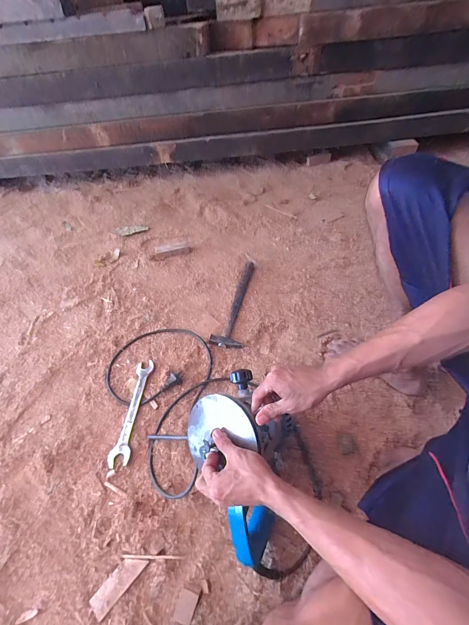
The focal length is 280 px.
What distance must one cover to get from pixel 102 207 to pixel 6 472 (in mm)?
958

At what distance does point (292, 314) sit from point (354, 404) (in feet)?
0.906

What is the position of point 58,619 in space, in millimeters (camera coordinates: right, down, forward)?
(-291, 509, 466)

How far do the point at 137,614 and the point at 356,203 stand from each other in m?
1.268

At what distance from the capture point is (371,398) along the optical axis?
645 mm

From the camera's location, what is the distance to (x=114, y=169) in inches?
50.46

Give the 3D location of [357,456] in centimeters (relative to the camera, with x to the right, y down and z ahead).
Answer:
(25.4, 29.8, 58.2)

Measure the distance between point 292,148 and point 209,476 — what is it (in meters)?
1.239

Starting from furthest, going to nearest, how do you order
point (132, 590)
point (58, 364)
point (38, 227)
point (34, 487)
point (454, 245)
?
point (38, 227) → point (58, 364) → point (34, 487) → point (132, 590) → point (454, 245)

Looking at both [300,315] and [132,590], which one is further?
[300,315]

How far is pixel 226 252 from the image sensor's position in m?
0.956

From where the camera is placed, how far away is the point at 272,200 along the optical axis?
3.694 ft

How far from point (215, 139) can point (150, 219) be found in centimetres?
42.6

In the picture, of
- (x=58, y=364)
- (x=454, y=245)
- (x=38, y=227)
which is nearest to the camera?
(x=454, y=245)

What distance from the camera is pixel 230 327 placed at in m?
0.765

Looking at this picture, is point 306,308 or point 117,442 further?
point 306,308

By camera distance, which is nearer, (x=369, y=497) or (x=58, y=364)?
(x=369, y=497)

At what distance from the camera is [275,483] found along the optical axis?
37.8 centimetres

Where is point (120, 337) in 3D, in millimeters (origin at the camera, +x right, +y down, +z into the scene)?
(-314, 68, 779)

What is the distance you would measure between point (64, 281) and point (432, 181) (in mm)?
985

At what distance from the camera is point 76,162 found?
1.233 m

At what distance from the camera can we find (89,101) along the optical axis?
1063 mm

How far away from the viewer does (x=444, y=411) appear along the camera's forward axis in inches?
24.73
